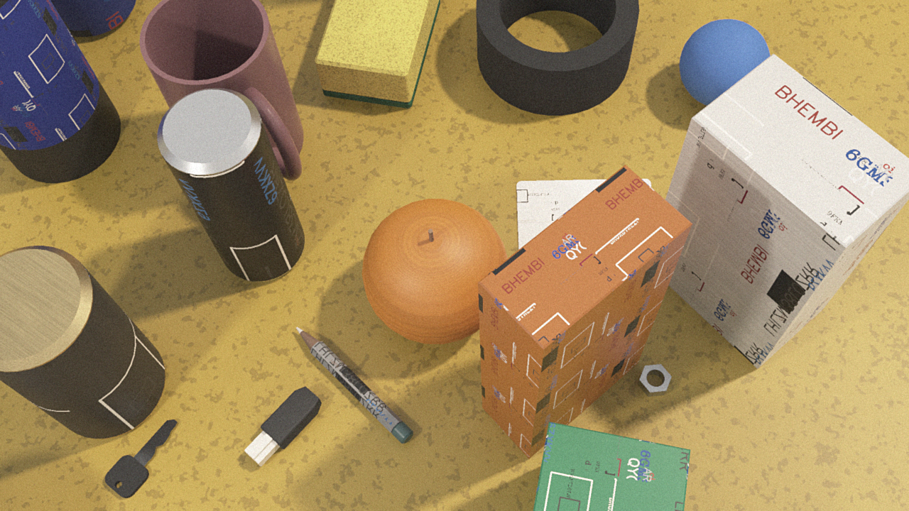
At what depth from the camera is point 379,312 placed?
1.729 ft

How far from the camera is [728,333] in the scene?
551mm

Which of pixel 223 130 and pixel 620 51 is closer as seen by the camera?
pixel 223 130

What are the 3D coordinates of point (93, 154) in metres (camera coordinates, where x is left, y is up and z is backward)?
(0.236, 0.066, -0.619)

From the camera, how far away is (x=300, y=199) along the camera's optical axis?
0.613 m

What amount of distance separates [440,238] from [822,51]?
32.4 cm

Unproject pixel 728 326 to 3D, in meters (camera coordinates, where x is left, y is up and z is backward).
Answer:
(-0.158, -0.041, -0.545)

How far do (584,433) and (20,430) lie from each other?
1.082 ft

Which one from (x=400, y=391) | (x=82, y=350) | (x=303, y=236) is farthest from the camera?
(x=303, y=236)

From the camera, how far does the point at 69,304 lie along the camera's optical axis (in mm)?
450

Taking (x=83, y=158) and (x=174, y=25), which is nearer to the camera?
(x=174, y=25)

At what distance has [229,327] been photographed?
1.885 feet

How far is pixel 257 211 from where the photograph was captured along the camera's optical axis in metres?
0.515

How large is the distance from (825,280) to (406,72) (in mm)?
291

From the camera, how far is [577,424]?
0.540 metres

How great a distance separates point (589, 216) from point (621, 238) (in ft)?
0.053

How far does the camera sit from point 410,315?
512mm

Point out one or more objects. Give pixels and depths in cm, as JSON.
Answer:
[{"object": "pencil", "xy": [358, 388], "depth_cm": 54.5}]
